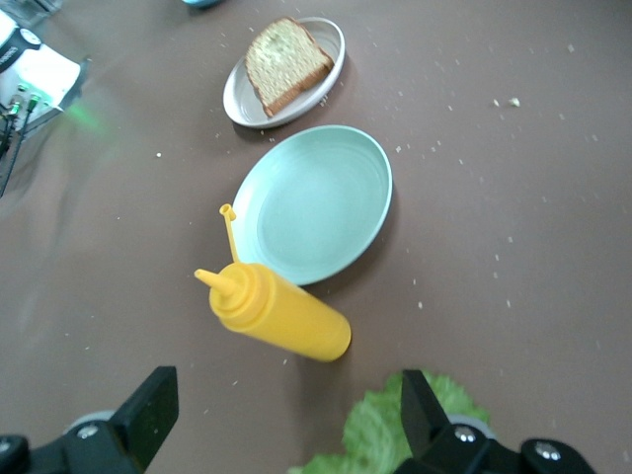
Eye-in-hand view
Q1. What would it take, sideways and vertically, for the arm to point at the mint-green plate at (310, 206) in m?
A1. right 0.004, up 0.064

Q2. to point at the green lettuce leaf how must the gripper move in left right and up down
Report lengths in m.
A2. right 0.054, down 0.108

Q3. How far are the fingers' ends from the yellow squeeze bottle in m? Just the number.
A3. 0.084

Q4. remaining TCP advance to the mint-green plate in m? Just the number.
A4. 0.285

